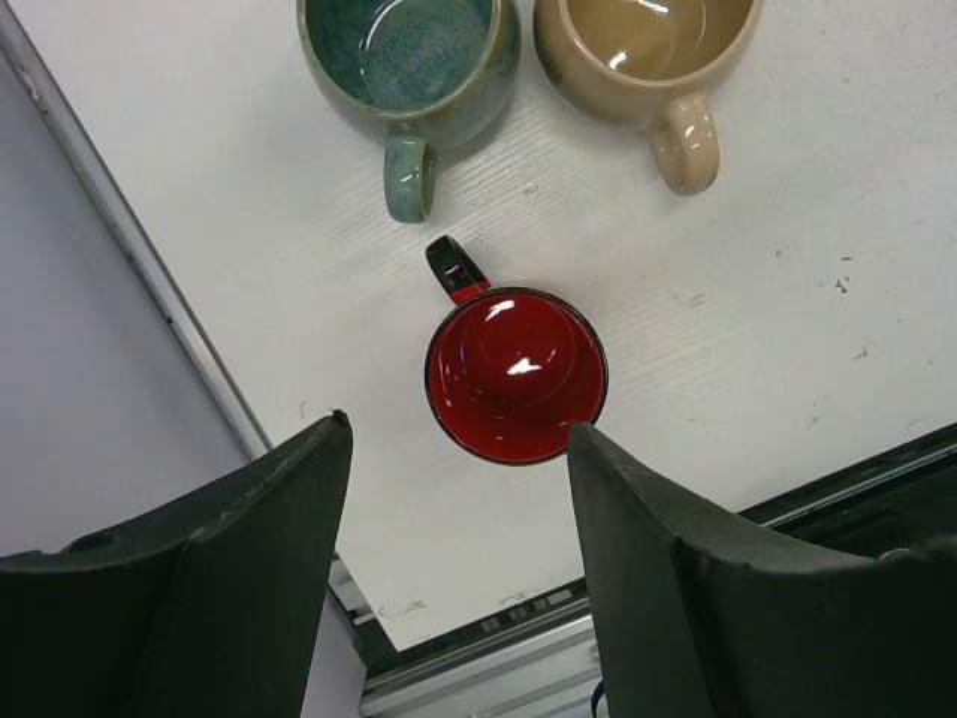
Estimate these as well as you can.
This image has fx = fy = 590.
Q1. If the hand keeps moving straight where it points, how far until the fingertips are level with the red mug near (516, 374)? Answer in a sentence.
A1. Counting only the direction the gripper points, the red mug near (516, 374) is ahead of the jaw tips by 14.7 cm.

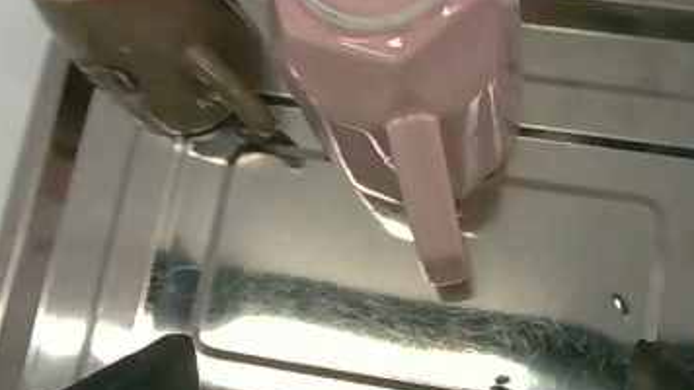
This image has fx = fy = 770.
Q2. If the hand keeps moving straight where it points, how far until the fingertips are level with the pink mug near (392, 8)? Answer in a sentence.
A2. Counting only the direction the gripper points, the pink mug near (392, 8) is ahead of the jaw tips by 9.9 cm.

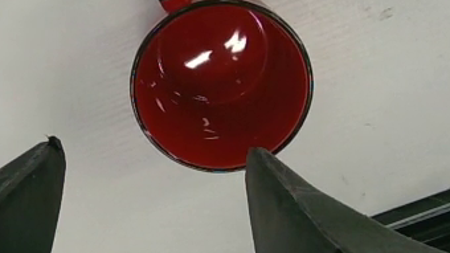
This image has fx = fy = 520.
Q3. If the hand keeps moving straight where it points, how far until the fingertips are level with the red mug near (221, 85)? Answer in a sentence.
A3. Counting only the direction the gripper points, the red mug near (221, 85) is ahead of the jaw tips by 13.8 cm.

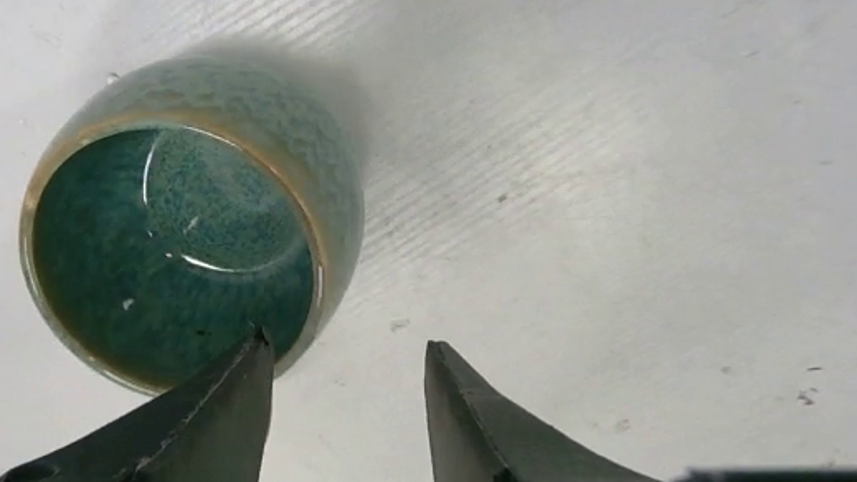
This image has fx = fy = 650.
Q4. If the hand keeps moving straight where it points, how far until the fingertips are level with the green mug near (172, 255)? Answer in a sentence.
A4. Counting only the direction the gripper points, the green mug near (172, 255) is ahead of the jaw tips by 9.4 cm.

